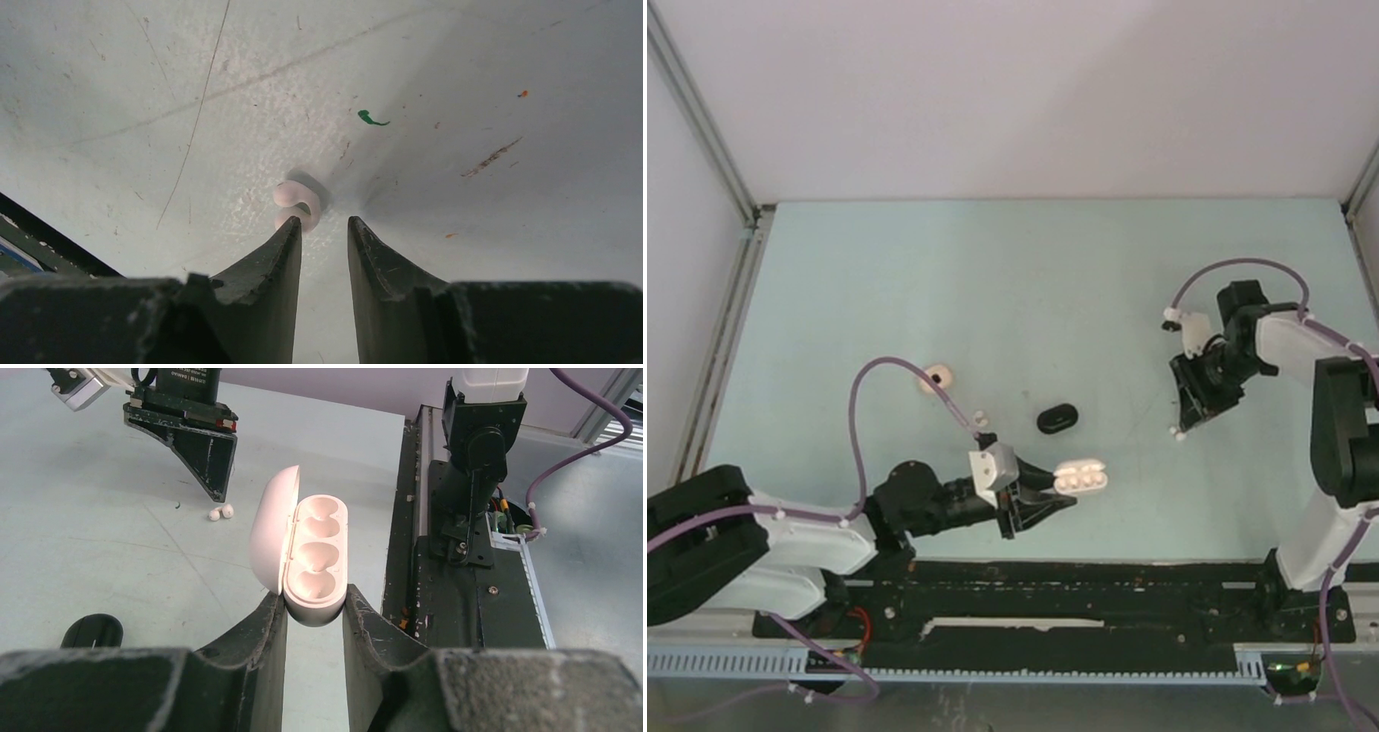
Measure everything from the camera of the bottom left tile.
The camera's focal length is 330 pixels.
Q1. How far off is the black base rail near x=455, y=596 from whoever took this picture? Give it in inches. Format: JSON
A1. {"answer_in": 12.8}

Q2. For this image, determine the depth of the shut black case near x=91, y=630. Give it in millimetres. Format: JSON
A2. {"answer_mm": 247}

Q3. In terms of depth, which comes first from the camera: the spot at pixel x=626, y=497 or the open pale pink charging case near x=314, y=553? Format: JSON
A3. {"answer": "open pale pink charging case near x=314, y=553"}

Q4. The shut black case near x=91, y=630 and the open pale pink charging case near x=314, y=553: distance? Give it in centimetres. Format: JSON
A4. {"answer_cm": 21.8}

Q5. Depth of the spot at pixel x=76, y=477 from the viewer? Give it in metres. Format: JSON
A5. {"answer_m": 0.405}

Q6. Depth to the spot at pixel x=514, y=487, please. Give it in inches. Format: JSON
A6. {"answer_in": 18.5}

